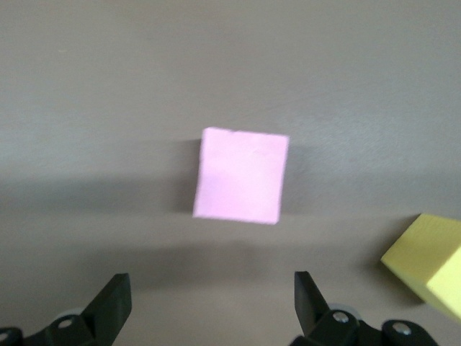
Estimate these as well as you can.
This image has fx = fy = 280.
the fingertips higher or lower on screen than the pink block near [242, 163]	Lower
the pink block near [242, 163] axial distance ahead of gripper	42 millimetres
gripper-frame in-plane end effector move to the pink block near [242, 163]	Right by 19 millimetres / up by 62 millimetres
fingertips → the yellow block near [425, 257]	174 millimetres
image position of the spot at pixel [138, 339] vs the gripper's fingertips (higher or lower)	Lower
